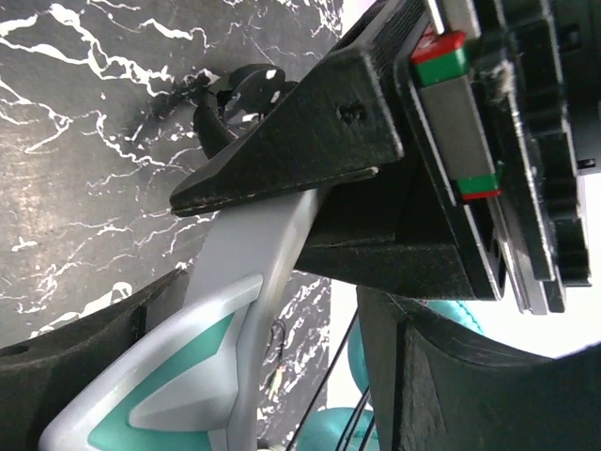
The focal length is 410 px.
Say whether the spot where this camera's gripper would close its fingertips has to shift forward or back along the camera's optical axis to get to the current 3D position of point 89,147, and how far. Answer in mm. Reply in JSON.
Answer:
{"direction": "forward", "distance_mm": 159}

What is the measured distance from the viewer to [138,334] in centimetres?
9.9

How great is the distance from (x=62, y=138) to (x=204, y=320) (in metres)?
0.265

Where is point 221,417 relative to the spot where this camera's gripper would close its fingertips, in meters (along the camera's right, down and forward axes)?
(-0.007, 0.024, -0.058)

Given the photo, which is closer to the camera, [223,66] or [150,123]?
[150,123]

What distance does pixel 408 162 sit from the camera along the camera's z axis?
108 millimetres

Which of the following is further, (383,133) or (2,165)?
(2,165)

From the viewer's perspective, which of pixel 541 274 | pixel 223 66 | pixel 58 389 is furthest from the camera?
pixel 223 66

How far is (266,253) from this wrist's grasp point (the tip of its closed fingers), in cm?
5.0

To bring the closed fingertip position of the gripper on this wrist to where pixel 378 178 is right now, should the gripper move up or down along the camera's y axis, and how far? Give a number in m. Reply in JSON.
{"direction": "up", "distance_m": 0.031}

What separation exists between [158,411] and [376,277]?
5.9 cm

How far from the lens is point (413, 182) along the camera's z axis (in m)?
0.102

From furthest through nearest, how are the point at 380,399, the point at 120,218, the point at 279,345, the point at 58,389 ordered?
the point at 279,345 → the point at 120,218 → the point at 380,399 → the point at 58,389

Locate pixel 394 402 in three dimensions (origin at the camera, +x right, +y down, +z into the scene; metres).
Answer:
(0.021, 0.040, 0.092)

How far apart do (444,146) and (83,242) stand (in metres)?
0.312

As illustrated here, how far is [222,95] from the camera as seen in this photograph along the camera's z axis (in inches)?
15.52

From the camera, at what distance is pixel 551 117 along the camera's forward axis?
71 mm

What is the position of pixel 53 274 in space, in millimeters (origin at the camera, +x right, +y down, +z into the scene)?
(-183, 36, 295)

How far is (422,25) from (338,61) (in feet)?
0.066

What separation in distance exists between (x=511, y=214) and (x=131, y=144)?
328 mm

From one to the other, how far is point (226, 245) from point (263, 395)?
0.578m

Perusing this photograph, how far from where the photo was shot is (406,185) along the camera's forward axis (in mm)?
102

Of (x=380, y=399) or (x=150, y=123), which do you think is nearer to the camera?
(x=380, y=399)

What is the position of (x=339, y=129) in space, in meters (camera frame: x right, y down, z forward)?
(0.007, -0.019, 0.079)

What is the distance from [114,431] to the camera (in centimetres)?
7.6

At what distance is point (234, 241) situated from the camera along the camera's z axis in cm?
10.7

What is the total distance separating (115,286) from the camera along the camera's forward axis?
348 millimetres
